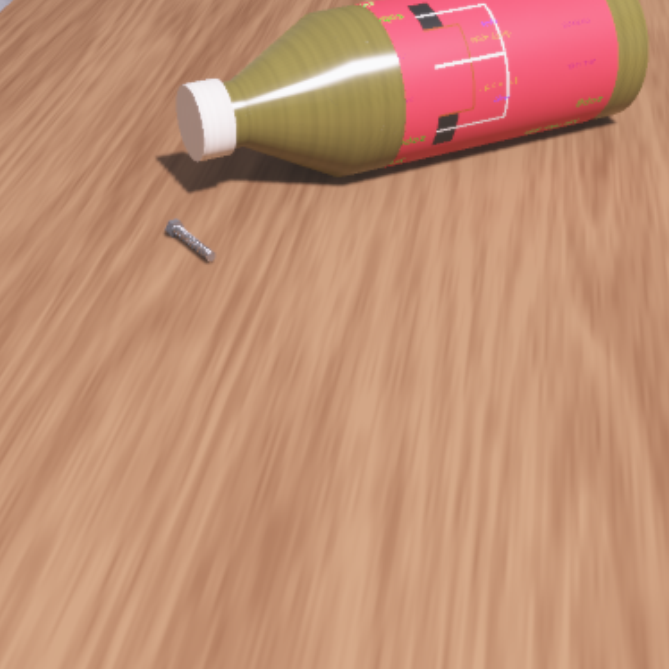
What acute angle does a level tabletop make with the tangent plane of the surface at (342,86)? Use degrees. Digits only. 65
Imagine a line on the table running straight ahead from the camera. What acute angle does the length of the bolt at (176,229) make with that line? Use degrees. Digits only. 35
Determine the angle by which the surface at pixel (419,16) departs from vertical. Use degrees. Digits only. 68
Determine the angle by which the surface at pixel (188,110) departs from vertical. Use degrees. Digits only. 1
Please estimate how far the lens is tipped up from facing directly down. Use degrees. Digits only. 57
